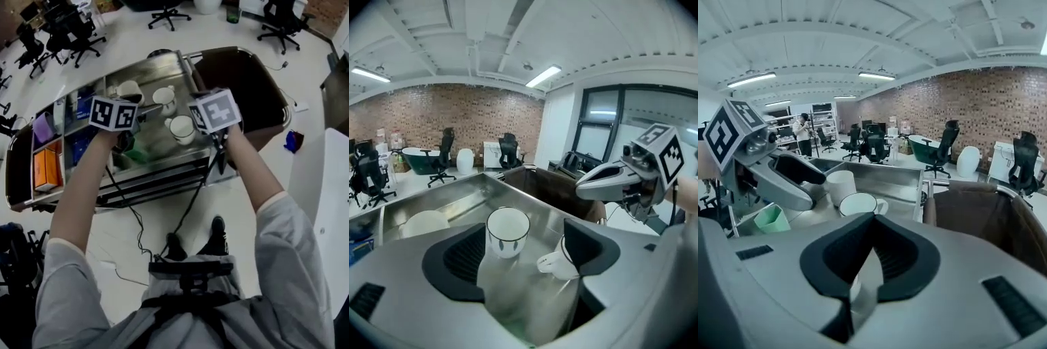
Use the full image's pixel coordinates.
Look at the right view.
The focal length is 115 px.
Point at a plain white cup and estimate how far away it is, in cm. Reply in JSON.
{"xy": [839, 187], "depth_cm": 32.2}
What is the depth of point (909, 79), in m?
3.334
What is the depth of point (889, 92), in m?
4.277
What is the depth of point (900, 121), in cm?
421.9
